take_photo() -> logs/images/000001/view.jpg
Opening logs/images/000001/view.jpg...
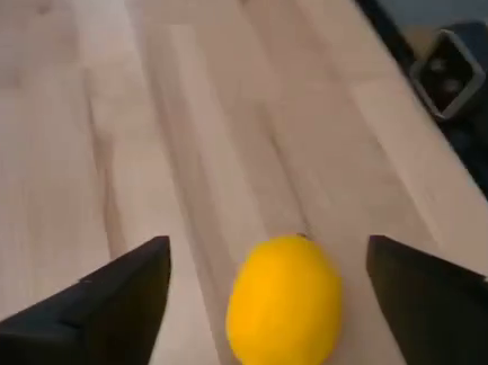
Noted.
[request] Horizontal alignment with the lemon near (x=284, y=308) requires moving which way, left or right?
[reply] right
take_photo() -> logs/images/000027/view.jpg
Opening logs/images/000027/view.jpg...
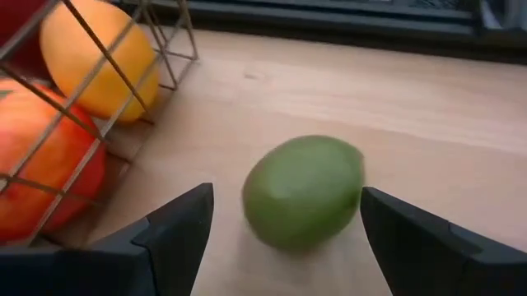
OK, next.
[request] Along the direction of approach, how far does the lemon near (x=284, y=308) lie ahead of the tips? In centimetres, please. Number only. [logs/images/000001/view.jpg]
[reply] 3.3
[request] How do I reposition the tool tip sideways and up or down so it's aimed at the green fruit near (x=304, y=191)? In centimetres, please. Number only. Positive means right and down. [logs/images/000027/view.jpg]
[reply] (0.6, -0.1)
